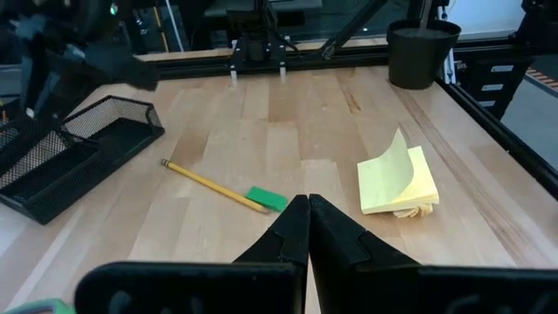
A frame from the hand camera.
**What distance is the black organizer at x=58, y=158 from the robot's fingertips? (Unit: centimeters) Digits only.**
41.9

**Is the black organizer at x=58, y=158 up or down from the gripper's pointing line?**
down

